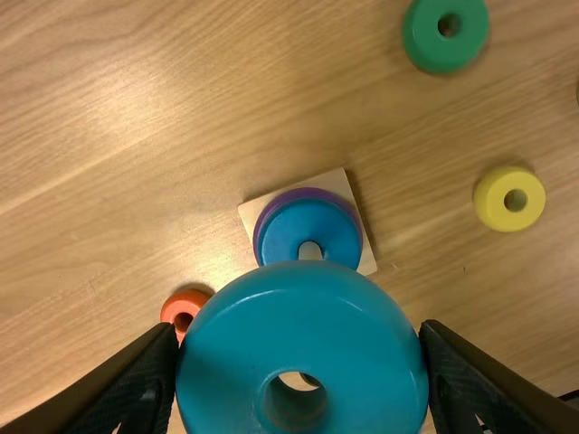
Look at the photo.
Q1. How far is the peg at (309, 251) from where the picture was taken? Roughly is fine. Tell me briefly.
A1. Somewhere near 21 centimeters.

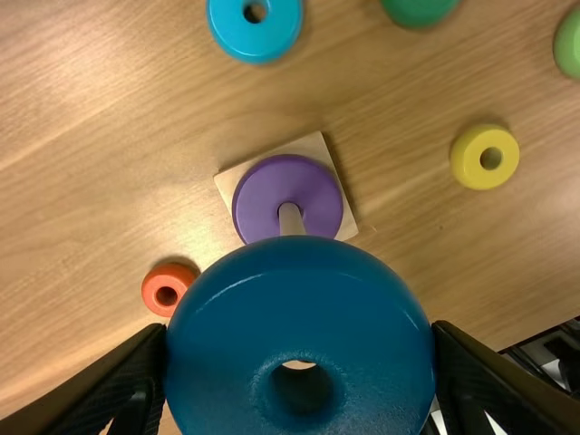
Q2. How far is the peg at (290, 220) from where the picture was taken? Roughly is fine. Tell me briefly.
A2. Somewhere near 20 centimeters.

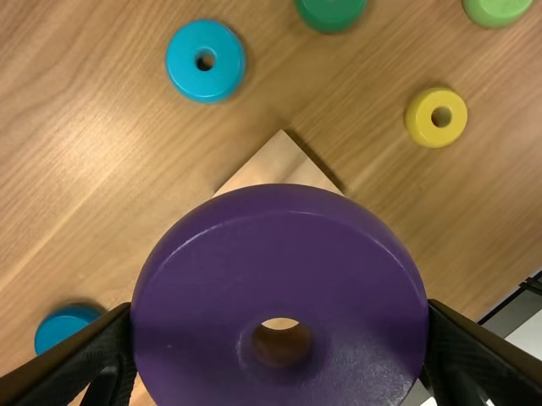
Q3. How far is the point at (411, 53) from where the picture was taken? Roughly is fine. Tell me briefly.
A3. Somewhere near 28 centimeters.

